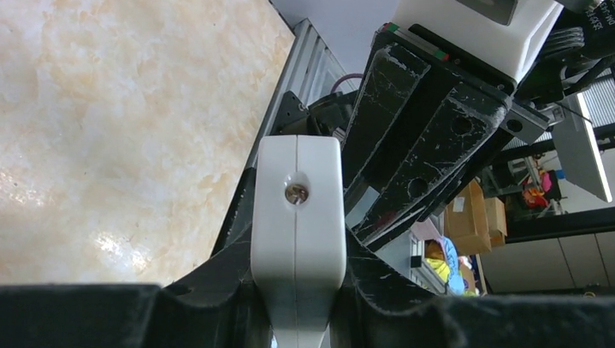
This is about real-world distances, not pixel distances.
Straight-line distance, the spot at pixel (x=328, y=289) to the spot at pixel (x=2, y=126): 33 cm.
The z-distance from the camera to the spot at pixel (x=602, y=42) is 18 cm.
The camera's distance to the spot at pixel (x=328, y=289) comes out to 8 cm.
